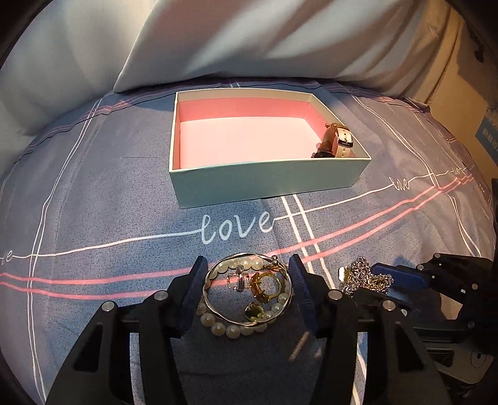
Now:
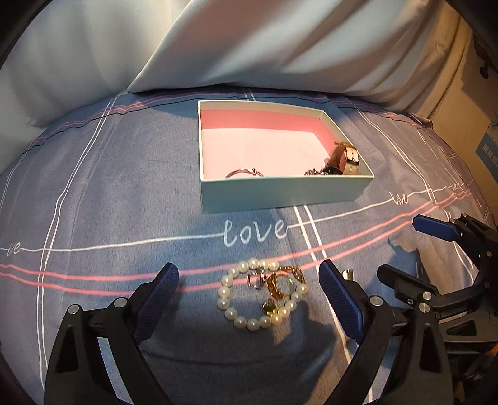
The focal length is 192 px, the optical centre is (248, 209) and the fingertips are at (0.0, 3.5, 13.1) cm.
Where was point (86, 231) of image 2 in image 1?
[68, 235]
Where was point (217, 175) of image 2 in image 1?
[189, 166]
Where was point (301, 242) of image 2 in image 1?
[289, 235]
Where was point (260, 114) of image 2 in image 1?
[243, 101]
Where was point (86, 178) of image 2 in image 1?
[69, 181]
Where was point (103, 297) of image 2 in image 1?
[83, 300]
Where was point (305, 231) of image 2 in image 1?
[294, 223]
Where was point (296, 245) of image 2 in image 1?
[284, 239]
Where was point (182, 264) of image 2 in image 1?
[157, 265]
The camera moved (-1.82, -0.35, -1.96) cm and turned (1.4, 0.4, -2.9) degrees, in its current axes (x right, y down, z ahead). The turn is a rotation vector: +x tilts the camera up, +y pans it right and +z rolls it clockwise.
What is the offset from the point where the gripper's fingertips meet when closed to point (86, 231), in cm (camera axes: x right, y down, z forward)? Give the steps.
In image 1: (68, 235)
Lens distortion: too large to triangulate
Estimated depth ≈ 14.9 cm
Right of the camera ≈ -17.4 cm
Down from the camera ≈ 2.4 cm
Offset = (right, down, depth) - fingertips = (-17.4, 2.4, 14.9) - (0.0, 3.5, 13.1) = (-17.4, -1.1, 1.8) cm
Between the fingers? no
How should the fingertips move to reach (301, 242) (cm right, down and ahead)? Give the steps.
In image 1: (289, 235)
Lens distortion: small
Without the rotation = (289, 235) rotated by (-1.4, -0.4, 2.9) degrees = (286, 242)
Disparity in x = 286 - 301 = -15 px
Pixels from centre = 286 - 248 = 38 px
Depth = (focal length · move right - pixels from centre · move ahead) / disparity = (192 · (-1.82) - 38 · (-1.96)) / (-15) = (-349.44 - (-74.48)) / (-15) = -274.96 / (-15) = 18.3 cm
Right of the camera ≈ 5.2 cm
Down from the camera ≈ 3.2 cm
Offset = (right, down, depth) - fingertips = (5.2, 3.2, 18.3) - (0.0, 3.5, 13.1) = (5.2, -0.3, 5.2) cm
Between the fingers? no
